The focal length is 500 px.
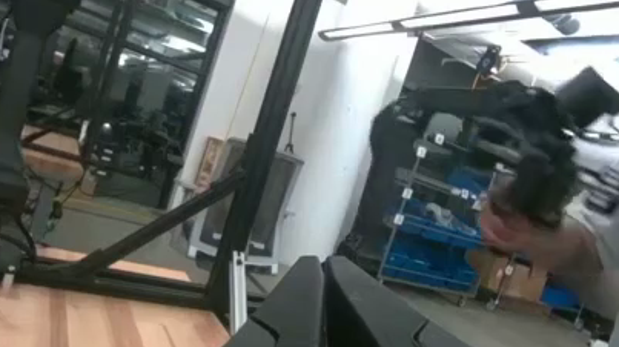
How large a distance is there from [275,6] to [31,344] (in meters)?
4.31

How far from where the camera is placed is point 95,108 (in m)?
2.34

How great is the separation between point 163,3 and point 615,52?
12.239 feet

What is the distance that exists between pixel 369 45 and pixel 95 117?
8.238 feet

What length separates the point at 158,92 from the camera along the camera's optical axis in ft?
14.79

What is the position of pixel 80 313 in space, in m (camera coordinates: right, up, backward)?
(-0.303, -0.186, -0.637)

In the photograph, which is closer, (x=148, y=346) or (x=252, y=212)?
(x=148, y=346)

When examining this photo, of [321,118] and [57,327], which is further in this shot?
[321,118]

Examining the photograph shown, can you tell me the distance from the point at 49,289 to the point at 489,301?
15.869ft

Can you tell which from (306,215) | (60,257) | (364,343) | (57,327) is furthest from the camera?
(306,215)

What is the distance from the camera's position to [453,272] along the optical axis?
4.72 meters

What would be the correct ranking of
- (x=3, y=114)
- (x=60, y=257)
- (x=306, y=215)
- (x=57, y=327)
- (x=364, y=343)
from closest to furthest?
(x=364, y=343), (x=57, y=327), (x=3, y=114), (x=60, y=257), (x=306, y=215)

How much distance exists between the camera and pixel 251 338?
0.07 m

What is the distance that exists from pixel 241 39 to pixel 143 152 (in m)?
2.50

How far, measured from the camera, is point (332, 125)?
4.19 m

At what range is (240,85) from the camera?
176.02 inches

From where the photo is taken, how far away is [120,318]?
26.02 inches

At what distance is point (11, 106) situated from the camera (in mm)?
634

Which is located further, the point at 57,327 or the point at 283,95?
the point at 283,95

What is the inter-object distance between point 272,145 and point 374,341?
0.72 metres

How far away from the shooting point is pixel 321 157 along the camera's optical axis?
4.18 metres

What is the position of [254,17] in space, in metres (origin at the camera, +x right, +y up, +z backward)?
(-0.500, 1.390, -4.470)

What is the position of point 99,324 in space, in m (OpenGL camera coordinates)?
(-0.272, -0.196, -0.623)
